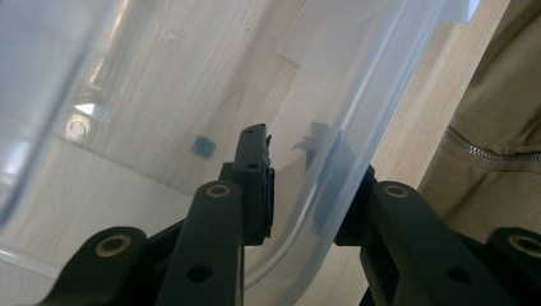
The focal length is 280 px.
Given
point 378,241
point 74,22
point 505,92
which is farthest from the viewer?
point 505,92

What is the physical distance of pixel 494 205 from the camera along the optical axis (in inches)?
6.75

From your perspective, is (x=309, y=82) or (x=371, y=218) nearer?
(x=371, y=218)

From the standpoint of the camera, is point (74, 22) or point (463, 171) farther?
point (463, 171)

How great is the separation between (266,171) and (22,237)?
0.146 meters

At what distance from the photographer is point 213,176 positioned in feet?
0.507

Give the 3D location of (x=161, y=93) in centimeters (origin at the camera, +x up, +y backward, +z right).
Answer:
(3.2, -14.7, -5.8)

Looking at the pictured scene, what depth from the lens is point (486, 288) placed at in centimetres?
4.7

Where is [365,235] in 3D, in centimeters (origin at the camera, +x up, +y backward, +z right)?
(-2.4, -8.2, 2.8)

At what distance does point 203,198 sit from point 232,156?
3.25 inches

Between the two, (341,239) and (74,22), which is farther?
(74,22)

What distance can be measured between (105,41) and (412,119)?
17.8cm

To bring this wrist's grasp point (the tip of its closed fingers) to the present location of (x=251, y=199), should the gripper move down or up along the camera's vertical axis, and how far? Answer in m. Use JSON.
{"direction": "down", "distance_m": 0.018}

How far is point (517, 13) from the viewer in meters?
0.212

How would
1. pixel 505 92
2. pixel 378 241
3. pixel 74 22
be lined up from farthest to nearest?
pixel 505 92 > pixel 74 22 > pixel 378 241

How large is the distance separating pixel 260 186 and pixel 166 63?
0.100 metres

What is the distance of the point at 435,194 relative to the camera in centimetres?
20.9

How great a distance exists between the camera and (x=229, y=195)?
0.074m

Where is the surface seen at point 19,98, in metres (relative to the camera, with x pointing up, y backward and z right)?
(0.027, -0.138, -0.126)

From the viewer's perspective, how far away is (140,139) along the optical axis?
147mm

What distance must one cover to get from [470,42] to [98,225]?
0.242 m

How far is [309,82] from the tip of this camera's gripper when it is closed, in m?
0.061

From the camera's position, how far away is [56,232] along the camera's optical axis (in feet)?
0.480

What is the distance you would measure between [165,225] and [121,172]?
0.121 feet

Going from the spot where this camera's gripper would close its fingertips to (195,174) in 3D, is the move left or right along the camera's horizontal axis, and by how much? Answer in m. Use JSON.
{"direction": "left", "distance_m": 0.046}

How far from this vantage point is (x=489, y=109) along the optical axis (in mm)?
205

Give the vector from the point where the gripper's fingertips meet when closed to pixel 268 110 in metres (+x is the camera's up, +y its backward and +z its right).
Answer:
(0.019, -0.048, -0.006)
